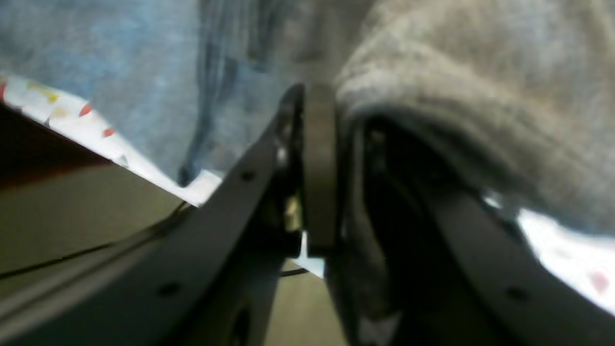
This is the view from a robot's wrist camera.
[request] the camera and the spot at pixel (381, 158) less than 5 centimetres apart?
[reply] No.
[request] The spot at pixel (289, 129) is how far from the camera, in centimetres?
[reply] 9.8 centimetres from the camera.
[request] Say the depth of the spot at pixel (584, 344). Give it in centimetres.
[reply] Roughly 4.7 centimetres.
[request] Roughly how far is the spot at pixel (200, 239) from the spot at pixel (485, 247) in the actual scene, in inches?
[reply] Roughly 1.9 inches in a straight line.
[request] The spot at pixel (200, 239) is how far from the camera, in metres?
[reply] Its depth is about 0.070 metres.
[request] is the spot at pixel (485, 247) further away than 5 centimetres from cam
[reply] Yes.
